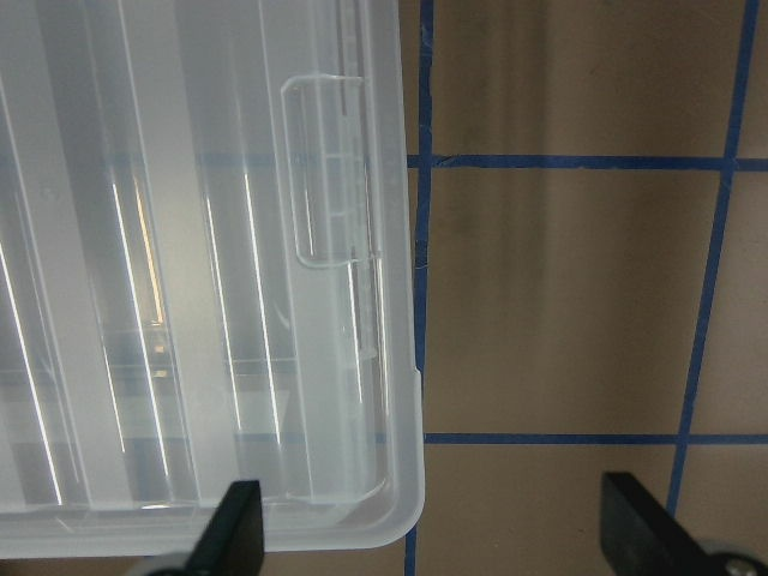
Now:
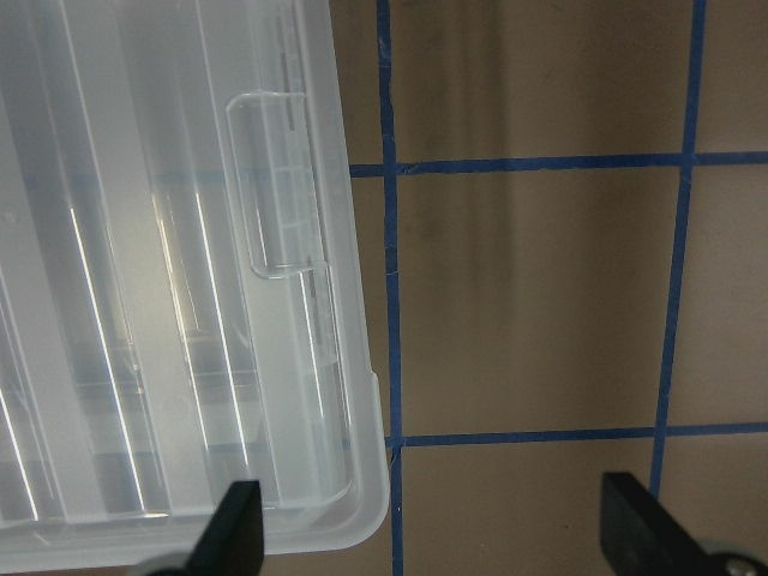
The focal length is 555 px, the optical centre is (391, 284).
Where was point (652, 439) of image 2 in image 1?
[674, 447]
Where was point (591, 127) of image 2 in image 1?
[632, 127]
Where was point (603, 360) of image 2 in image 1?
[629, 365]
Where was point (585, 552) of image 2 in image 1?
[598, 557]
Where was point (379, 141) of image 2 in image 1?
[415, 131]
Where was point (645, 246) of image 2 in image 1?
[679, 251]
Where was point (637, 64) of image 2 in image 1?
[684, 64]
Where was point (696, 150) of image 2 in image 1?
[738, 155]
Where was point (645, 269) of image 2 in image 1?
[678, 274]
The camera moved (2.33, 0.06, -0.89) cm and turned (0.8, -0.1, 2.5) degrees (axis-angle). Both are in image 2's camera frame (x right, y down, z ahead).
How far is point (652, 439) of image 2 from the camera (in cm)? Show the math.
Match in image 1: (674, 447)
Lens distortion: small
Corrected for the turn = (674, 447) rotated by (-0.8, 0.1, -2.5) degrees = (683, 443)
Shift in x = 683 - 652 = 31 px
Pixels from centre = 683 - 391 = 292 px
Depth = (focal length × move right - pixels from centre × move ahead) / shift = (555 × 2.33 - 292 × (-0.89)) / 31 = (1293.15 - (-259.88)) / 31 = 1553.03 / 31 = 50.1 cm
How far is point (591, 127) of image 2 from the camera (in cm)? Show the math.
Match in image 1: (632, 127)
Lens distortion: small
Corrected for the turn = (632, 127) rotated by (-0.8, 0.1, -2.5) degrees = (625, 125)
Shift in x = 625 - 591 = 34 px
Pixels from centre = 625 - 391 = 234 px
Depth = (focal length × move right - pixels from centre × move ahead) / shift = (555 × 2.33 - 234 × (-0.89)) / 34 = (1293.15 - (-208.26)) / 34 = 1501.41 / 34 = 44.2 cm
